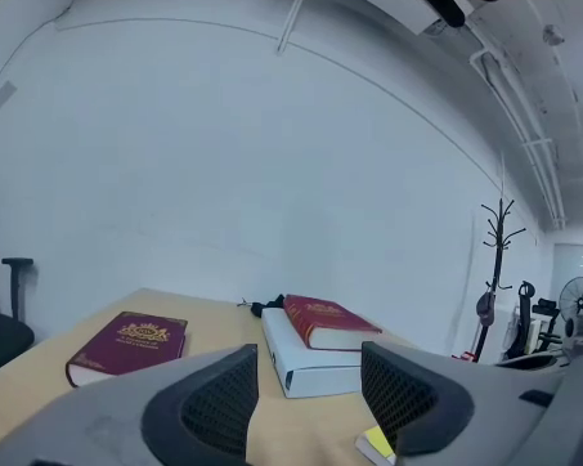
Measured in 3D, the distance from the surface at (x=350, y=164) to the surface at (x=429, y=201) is 24.1 inches.
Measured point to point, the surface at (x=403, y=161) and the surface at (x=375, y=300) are 32.0 inches apart.
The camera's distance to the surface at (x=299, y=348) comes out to 13.0 inches.
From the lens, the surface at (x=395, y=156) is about 39.1 inches away.
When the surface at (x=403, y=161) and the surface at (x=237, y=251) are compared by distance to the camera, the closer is the surface at (x=237, y=251).
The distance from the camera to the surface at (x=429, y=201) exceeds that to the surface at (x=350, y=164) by 6.1 inches.
